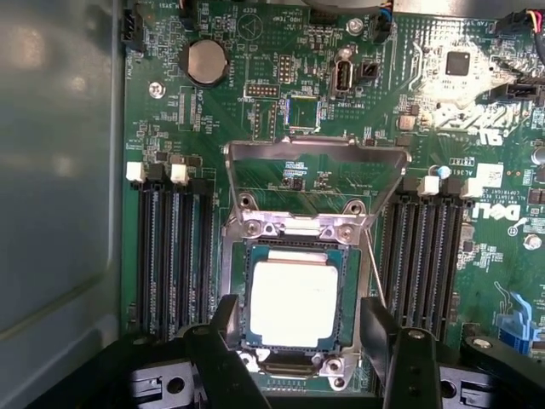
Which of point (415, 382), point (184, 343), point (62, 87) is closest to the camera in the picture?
point (415, 382)

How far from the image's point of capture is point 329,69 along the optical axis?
0.531 ft

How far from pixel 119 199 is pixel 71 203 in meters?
0.03

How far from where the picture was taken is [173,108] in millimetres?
165

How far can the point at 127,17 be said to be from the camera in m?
0.15

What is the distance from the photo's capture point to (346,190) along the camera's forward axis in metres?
0.17

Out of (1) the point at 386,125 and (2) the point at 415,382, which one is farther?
(1) the point at 386,125

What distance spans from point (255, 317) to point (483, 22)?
0.18 metres

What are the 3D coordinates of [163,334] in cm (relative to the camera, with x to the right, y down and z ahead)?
(-5.7, 6.6, 17.6)

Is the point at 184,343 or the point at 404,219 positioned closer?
the point at 184,343

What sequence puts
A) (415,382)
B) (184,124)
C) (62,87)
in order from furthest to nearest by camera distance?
(184,124) → (62,87) → (415,382)

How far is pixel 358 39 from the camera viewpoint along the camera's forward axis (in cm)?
16.0

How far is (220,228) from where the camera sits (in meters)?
0.17

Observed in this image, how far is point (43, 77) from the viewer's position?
111 mm

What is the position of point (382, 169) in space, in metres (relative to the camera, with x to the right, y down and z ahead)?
(0.055, -0.019, 0.167)

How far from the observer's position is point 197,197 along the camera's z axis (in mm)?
167

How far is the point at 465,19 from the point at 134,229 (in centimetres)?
19.1

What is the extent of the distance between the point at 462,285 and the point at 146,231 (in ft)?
0.54

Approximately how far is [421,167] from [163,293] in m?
0.15

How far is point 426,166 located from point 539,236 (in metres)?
0.07

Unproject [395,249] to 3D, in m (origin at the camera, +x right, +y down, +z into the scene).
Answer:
(0.062, 0.021, 0.168)

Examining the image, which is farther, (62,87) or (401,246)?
(401,246)

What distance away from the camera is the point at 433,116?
16.4 cm
